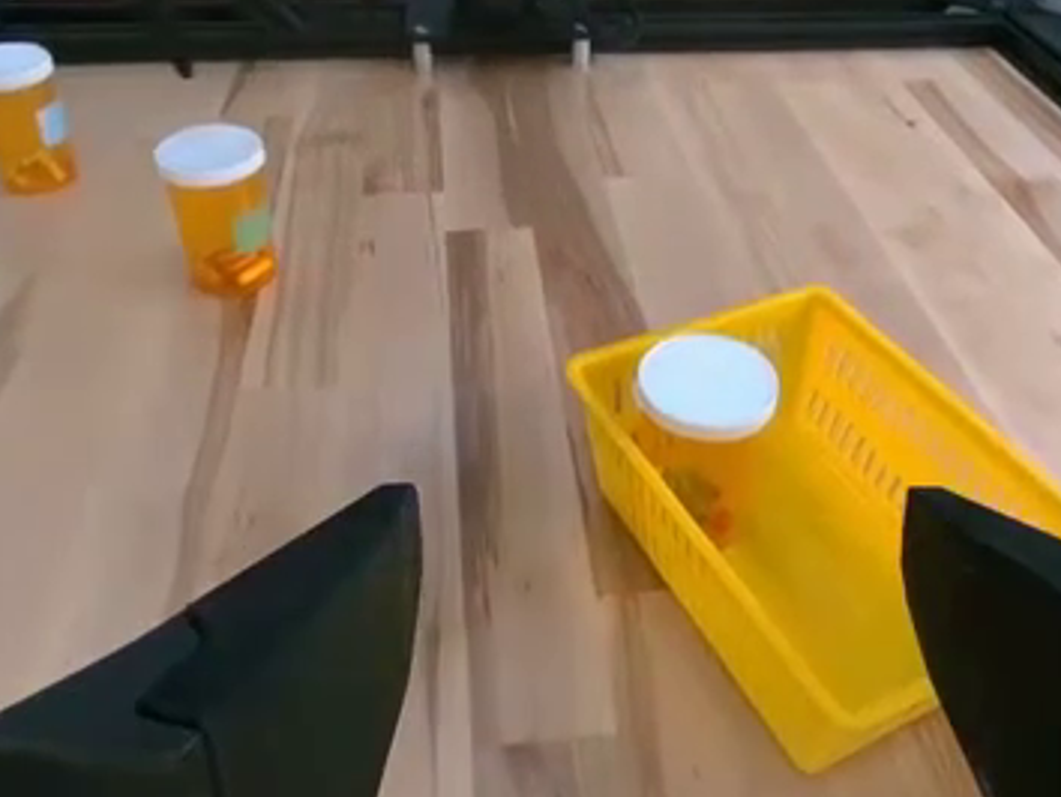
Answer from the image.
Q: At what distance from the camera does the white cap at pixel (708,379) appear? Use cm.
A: Maybe 30.9 centimetres.
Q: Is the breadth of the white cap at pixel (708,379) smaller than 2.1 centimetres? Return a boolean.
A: false
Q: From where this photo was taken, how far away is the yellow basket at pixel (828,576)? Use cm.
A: Roughly 33.6 centimetres from the viewpoint.
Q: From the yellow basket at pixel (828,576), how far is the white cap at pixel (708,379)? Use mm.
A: Estimated: 87 millimetres.
